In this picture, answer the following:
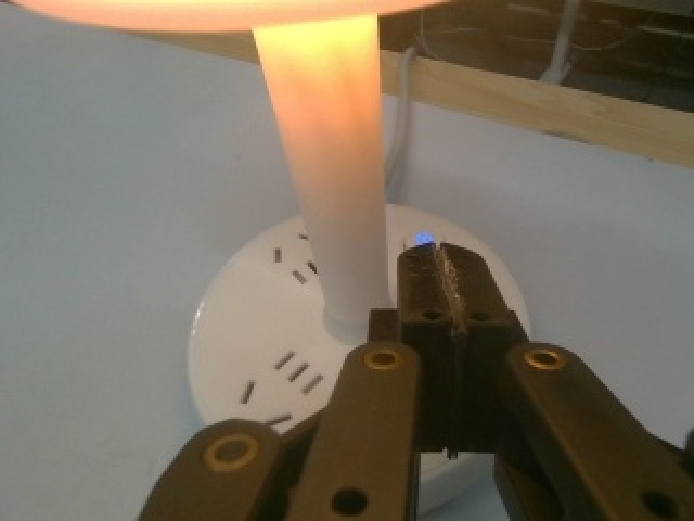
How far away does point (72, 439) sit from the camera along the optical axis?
17.4cm

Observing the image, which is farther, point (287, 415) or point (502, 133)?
point (502, 133)

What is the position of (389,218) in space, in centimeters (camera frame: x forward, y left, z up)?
(19.3, -1.8, 1.7)

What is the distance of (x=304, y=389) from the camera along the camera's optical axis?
145 millimetres

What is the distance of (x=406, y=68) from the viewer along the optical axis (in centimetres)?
33.5

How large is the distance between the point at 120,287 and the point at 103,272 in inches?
0.57

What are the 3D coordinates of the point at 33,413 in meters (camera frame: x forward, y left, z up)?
(0.182, 0.114, -0.056)

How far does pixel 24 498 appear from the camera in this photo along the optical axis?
0.162m

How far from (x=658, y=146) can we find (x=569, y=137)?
0.187 feet

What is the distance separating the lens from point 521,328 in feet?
0.250

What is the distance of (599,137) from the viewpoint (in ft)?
0.969

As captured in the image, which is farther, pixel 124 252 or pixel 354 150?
pixel 124 252

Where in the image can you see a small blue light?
(423, 239)

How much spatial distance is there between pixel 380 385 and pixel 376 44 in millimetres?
64

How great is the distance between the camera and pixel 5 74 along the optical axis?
0.366m

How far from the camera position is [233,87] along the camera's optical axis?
334 mm

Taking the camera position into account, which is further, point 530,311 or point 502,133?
point 502,133
